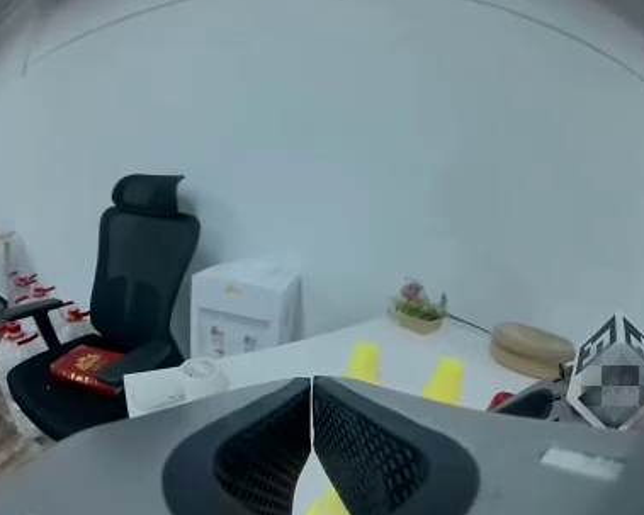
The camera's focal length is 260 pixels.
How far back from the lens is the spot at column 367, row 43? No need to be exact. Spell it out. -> eight hundred fifty millimetres
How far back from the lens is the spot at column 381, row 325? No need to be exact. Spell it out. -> seven hundred seventy-eight millimetres
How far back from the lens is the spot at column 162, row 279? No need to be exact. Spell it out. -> eight hundred fifty-five millimetres
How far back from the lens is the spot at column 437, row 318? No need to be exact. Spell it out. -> seven hundred fifty-six millimetres
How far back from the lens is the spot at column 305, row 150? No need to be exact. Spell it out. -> nine hundred forty-three millimetres
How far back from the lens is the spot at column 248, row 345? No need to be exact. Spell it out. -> seven hundred sixty-one millimetres
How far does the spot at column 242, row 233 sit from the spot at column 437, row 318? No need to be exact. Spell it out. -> seven hundred ninety millimetres
